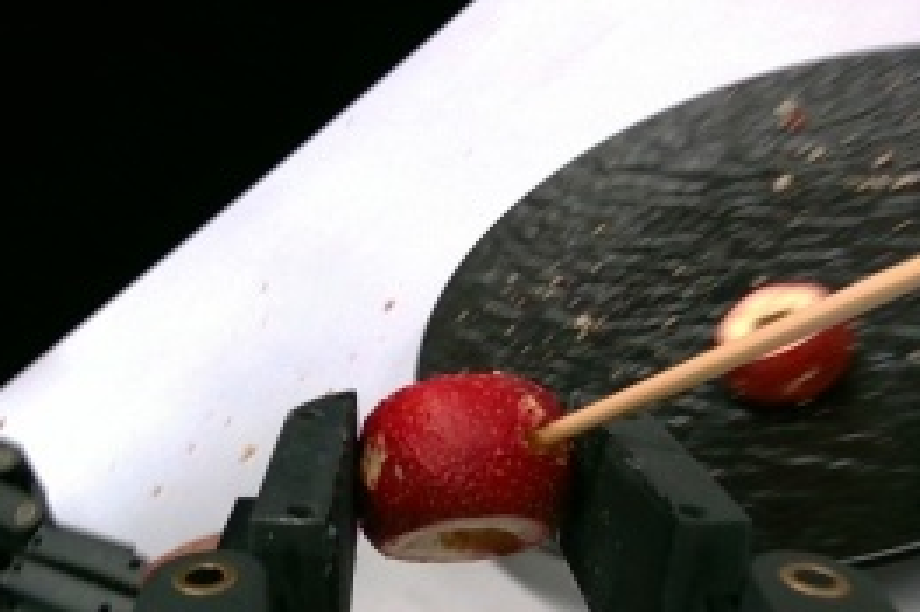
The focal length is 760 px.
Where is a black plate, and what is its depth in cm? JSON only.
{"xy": [820, 169], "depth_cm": 24.2}
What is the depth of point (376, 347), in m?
0.330
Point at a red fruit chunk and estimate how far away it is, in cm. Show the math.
Location: (460, 487)
Opposite edges: (362, 466), (564, 466)
Apparent span = 564 - 362 = 202 px
True span ~ 2.6 cm
Distance from the camera = focal length * true span / apparent span = 760 * 2.6 / 202 = 9.8 cm
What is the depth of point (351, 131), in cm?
54.1
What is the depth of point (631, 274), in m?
0.257
